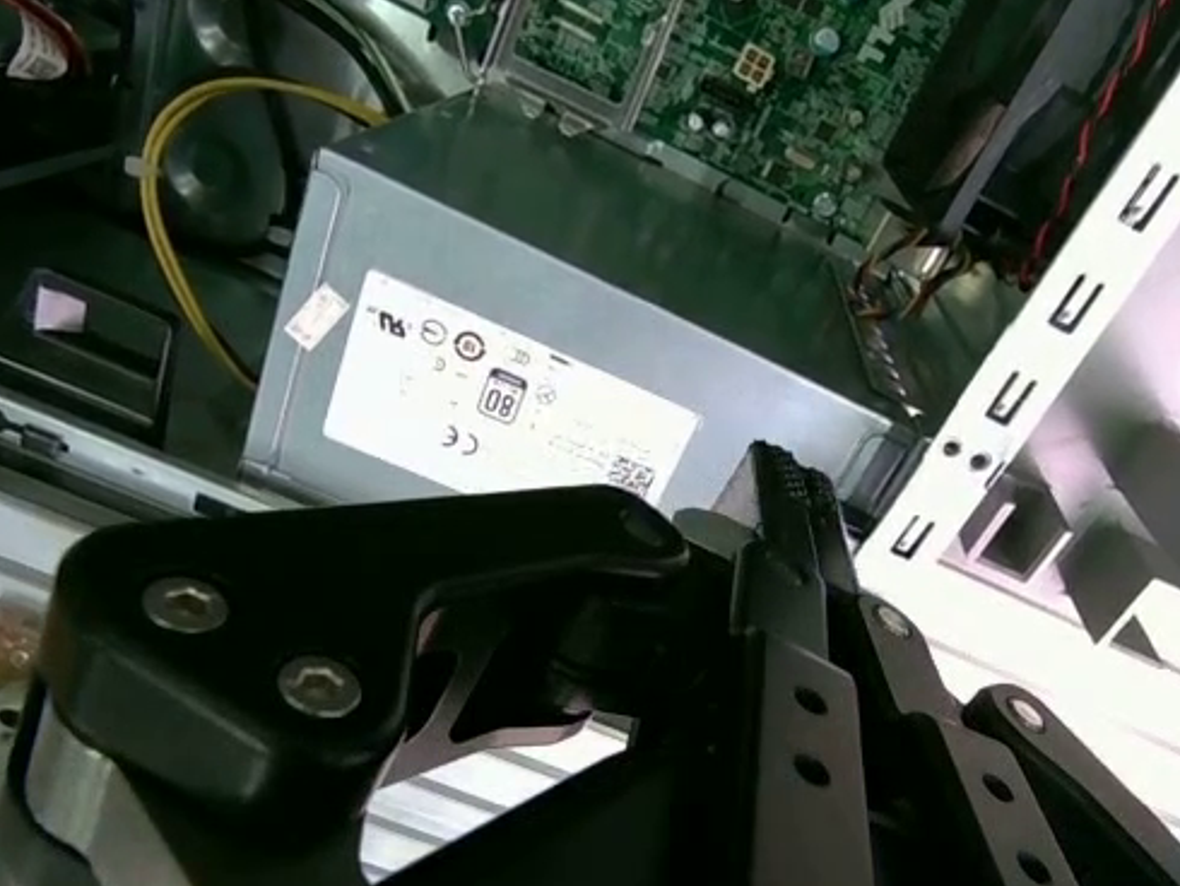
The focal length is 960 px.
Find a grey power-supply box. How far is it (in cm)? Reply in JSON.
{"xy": [523, 309], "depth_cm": 20.5}
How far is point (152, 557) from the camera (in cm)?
7.8
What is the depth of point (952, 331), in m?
0.26
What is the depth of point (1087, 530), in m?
0.40
